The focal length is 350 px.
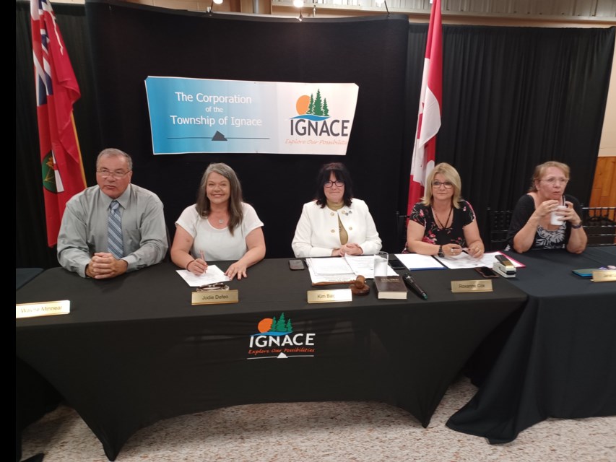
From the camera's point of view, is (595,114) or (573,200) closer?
(573,200)

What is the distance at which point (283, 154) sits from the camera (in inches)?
124

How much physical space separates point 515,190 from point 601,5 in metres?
2.12

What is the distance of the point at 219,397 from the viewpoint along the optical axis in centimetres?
147

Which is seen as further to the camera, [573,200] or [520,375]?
[573,200]

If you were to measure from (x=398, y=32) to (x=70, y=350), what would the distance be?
3.12m

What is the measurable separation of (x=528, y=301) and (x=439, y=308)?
376 mm

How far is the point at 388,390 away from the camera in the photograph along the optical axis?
1.51m

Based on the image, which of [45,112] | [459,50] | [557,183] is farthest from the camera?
[459,50]

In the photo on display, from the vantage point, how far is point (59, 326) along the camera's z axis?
1.24m

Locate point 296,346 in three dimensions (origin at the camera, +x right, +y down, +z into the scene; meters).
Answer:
(-0.04, 0.46, 1.40)

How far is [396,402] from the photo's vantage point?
153 cm

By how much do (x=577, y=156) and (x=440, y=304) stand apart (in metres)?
3.40

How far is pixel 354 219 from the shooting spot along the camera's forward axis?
2223 millimetres

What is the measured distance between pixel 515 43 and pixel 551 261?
8.52ft

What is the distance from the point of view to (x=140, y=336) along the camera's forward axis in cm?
130

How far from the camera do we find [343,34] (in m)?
2.98

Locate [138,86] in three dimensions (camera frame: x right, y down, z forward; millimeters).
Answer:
(-1349, -1148, 2888)

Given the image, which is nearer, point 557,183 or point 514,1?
point 557,183

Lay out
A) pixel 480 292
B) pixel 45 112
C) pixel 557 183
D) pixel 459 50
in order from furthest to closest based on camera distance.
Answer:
pixel 459 50 → pixel 45 112 → pixel 557 183 → pixel 480 292

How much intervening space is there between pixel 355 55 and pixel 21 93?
9.14 ft

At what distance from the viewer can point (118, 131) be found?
287 centimetres

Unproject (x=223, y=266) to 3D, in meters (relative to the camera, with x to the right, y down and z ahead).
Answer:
(-0.42, 0.17, 1.78)
